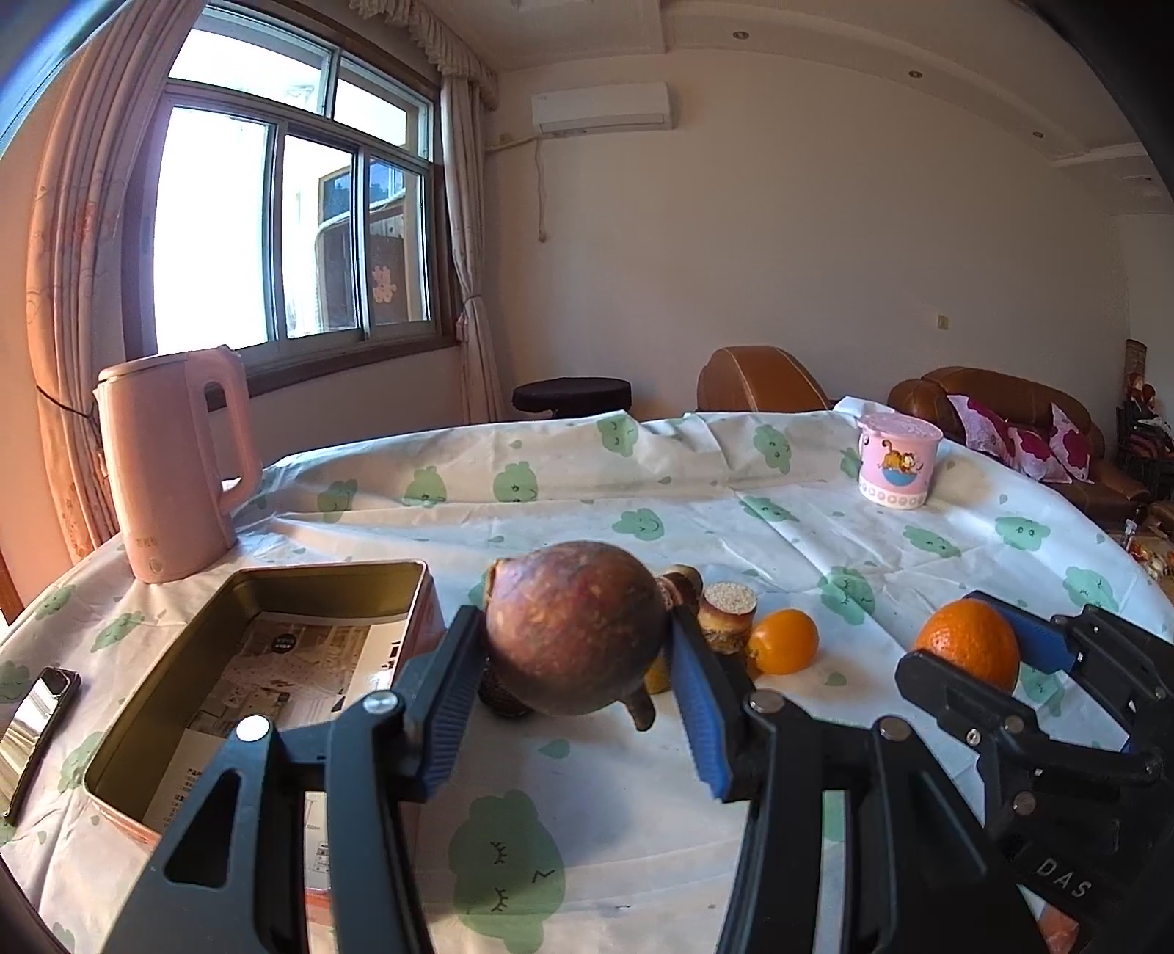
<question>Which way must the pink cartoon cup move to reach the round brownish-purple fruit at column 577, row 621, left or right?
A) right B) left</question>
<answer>B</answer>
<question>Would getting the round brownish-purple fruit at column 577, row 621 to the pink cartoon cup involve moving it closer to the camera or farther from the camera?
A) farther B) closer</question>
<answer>A</answer>
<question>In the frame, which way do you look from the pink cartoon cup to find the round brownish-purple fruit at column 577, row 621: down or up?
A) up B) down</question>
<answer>B</answer>
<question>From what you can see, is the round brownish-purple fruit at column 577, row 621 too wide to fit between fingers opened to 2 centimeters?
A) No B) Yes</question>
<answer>B</answer>
